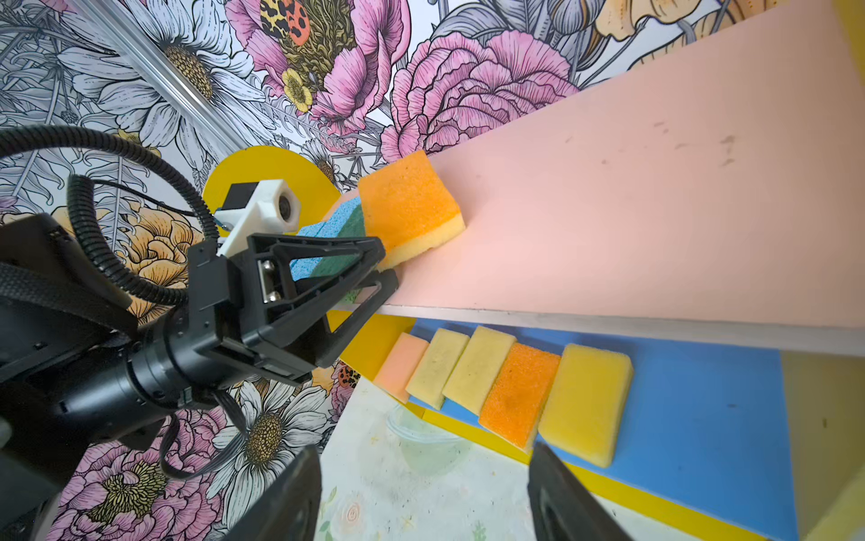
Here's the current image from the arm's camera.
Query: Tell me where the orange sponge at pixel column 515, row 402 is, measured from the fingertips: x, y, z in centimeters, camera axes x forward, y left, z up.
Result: (28.4, -11.5, -8.5)
